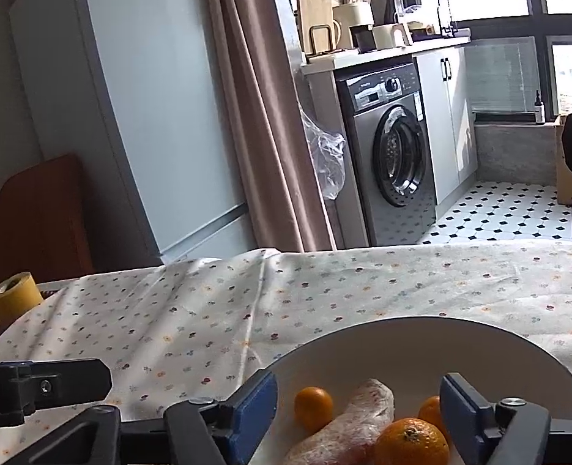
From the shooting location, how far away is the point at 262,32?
1.228 meters

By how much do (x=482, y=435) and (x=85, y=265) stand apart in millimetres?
1154

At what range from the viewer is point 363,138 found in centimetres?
168.9

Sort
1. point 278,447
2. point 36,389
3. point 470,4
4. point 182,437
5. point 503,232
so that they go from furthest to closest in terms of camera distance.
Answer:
point 470,4 → point 503,232 → point 278,447 → point 36,389 → point 182,437

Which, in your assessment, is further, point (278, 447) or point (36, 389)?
point (278, 447)

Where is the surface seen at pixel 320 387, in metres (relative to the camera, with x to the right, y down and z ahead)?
(0.021, 0.100, 0.284)

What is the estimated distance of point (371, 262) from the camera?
46.8 cm

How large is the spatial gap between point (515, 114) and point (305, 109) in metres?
1.590

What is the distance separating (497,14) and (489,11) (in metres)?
0.050

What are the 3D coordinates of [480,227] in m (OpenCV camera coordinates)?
(0.935, -0.036, 2.071)

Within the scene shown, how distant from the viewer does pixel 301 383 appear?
0.283 meters

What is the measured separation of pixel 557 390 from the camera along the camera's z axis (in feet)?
0.670

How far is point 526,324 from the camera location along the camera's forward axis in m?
0.307

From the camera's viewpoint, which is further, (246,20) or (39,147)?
(39,147)

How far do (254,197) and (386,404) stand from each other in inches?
42.83

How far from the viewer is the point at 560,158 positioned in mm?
1992

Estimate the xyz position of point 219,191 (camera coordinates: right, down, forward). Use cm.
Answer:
(-18.3, -11.4, 125.0)

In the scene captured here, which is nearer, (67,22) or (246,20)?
(67,22)

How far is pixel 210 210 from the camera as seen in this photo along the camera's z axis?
1231 mm

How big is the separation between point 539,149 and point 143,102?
7.138 ft

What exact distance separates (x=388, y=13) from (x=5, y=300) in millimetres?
2635

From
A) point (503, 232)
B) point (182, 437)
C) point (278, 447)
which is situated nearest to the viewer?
point (182, 437)

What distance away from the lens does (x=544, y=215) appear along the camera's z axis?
200.7cm
